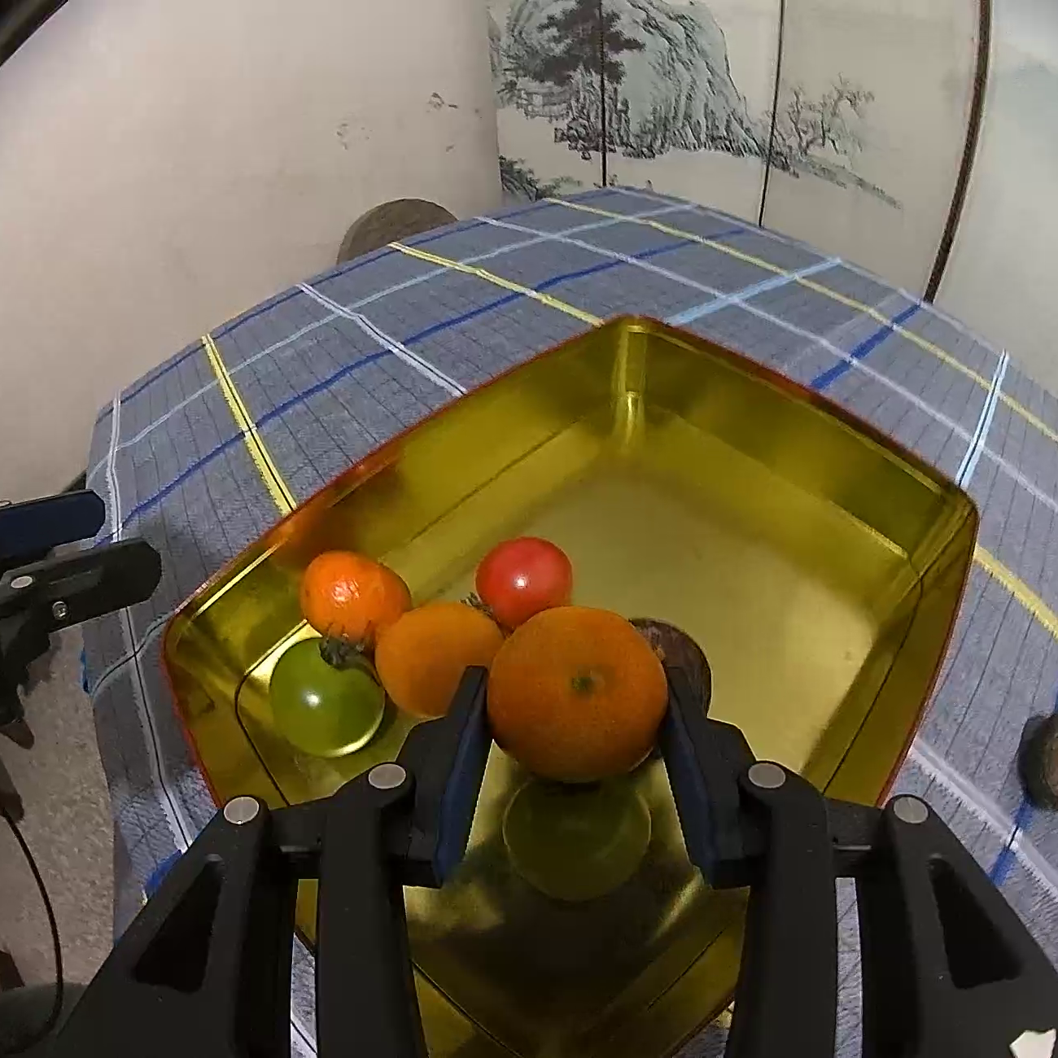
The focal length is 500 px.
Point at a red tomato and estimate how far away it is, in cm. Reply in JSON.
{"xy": [523, 581], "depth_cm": 15.3}
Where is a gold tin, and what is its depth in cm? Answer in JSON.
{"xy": [735, 365], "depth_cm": 19.3}
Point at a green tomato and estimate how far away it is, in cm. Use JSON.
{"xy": [324, 707], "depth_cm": 12.5}
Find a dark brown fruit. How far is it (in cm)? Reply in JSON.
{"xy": [681, 650], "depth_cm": 14.2}
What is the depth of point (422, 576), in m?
0.185
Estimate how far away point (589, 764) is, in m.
0.096
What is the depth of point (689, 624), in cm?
17.1
